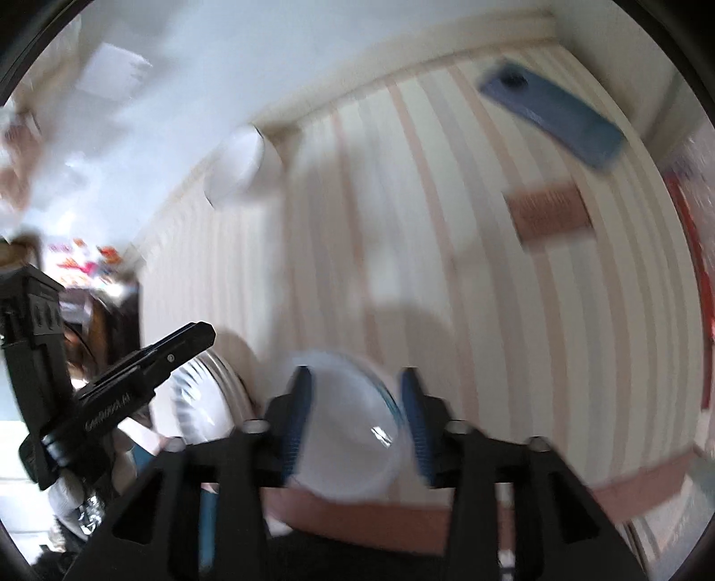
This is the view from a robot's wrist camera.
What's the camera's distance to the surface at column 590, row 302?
around 16.1 cm
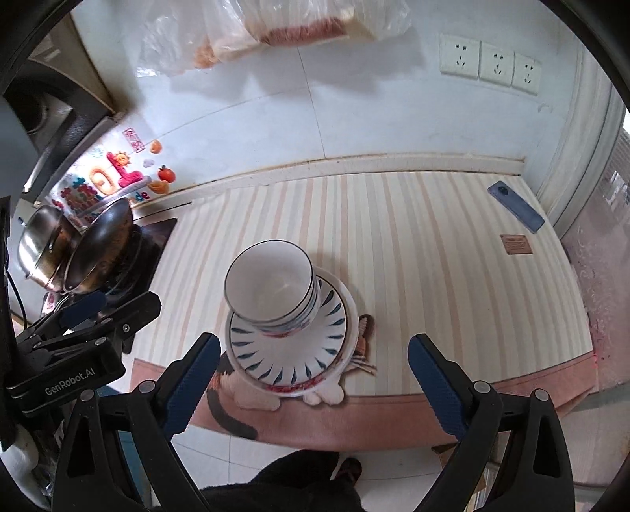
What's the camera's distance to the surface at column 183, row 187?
around 61.5 cm
